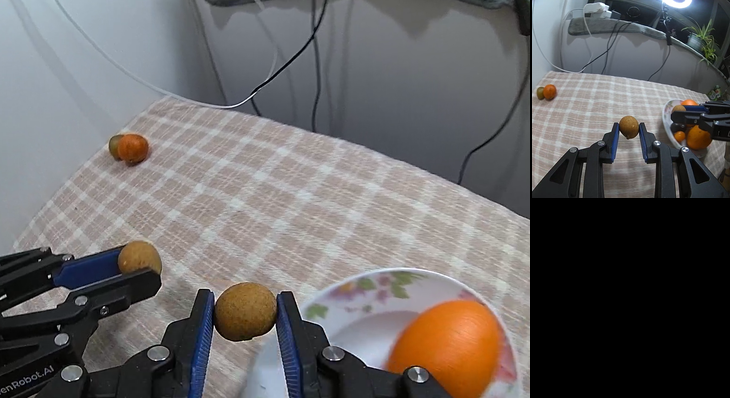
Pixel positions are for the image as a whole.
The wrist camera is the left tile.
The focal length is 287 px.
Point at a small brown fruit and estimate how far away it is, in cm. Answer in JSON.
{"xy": [246, 312], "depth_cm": 10.7}
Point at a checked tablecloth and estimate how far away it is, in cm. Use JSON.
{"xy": [286, 212], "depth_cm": 24.3}
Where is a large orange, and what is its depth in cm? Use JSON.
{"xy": [445, 351], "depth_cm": 9.9}
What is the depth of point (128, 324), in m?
0.212
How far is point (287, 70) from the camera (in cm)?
40.9
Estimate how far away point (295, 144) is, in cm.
28.6
